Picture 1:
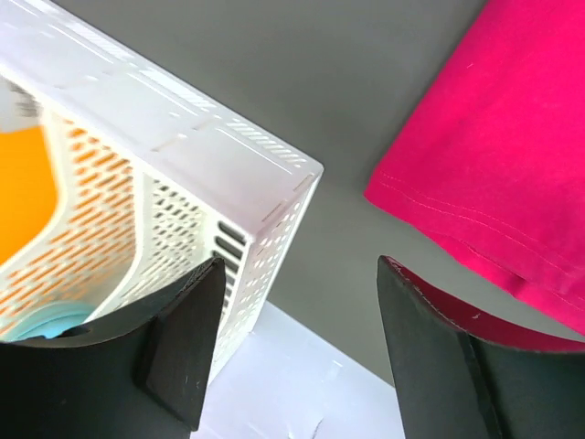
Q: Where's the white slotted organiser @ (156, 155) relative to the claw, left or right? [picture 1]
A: left
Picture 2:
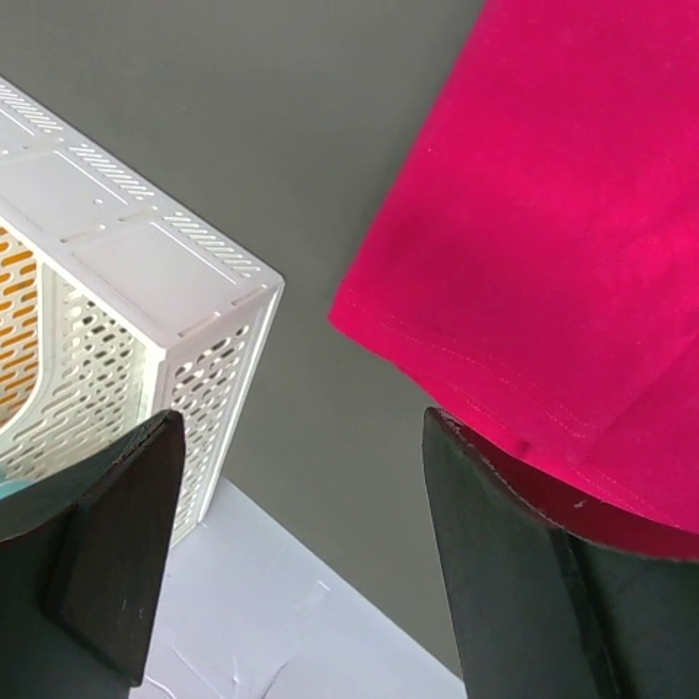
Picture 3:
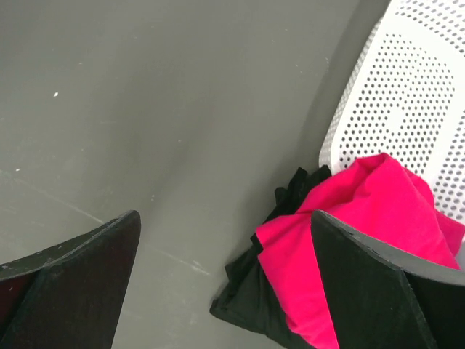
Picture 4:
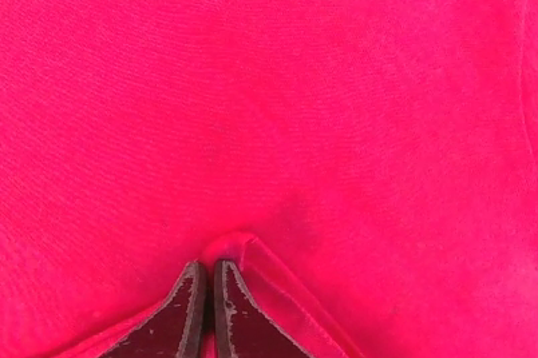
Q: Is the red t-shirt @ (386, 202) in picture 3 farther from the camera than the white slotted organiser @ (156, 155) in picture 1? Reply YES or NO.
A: YES
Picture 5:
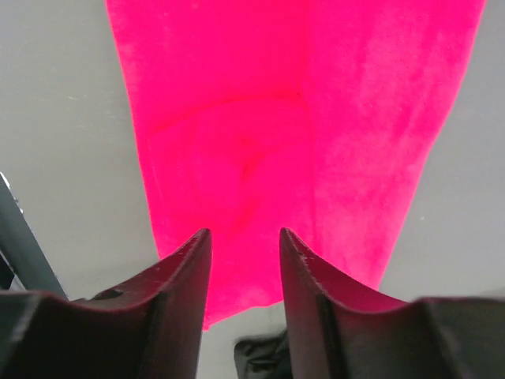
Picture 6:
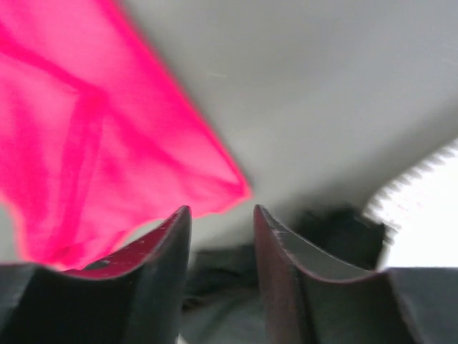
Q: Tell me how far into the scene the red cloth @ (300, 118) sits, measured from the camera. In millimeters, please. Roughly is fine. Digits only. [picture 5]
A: 198
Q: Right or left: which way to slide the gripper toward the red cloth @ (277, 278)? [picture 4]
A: right
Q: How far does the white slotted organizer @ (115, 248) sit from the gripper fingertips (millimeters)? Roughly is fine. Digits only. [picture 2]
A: 173
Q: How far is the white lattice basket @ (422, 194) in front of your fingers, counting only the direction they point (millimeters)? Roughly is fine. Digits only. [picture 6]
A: 65
